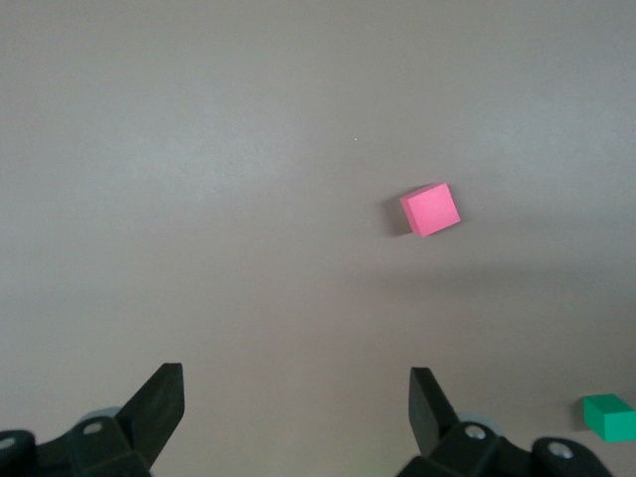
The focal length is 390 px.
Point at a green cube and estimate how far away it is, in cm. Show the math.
Pixel: (608, 416)
Edges: (609, 395), (609, 441)
Size in pixels = 441 − 395 = 46 px
Real size ≈ 7.4 cm
Depth = focal length × real size / size in pixels = 390 × 7.4 / 46 = 62.7 cm
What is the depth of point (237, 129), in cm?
59.3
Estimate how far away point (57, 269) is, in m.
0.633
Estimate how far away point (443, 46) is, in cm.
56.9
